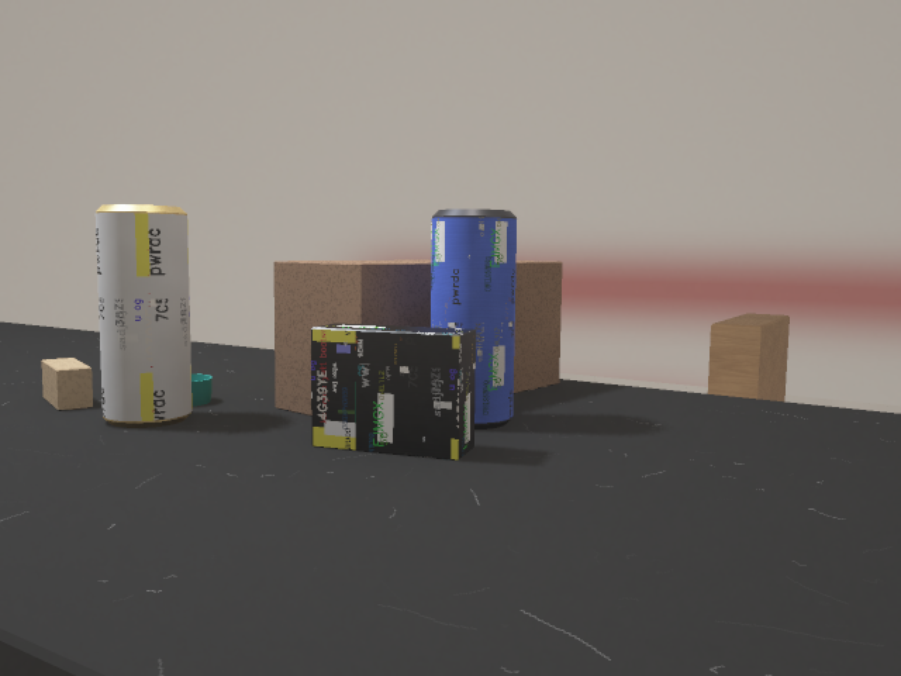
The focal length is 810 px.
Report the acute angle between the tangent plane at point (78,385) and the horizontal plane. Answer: 90°
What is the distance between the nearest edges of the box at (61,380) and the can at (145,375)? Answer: 3.6 centimeters
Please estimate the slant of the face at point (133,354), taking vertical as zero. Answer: 0°
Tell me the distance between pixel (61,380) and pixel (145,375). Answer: 9.2 centimeters
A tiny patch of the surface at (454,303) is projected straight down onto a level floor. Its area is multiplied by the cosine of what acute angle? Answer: 90°
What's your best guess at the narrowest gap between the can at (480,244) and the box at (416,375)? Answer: 3.9 centimeters
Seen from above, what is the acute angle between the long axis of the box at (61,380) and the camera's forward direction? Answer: 36°
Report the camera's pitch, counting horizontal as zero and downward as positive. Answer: 6°
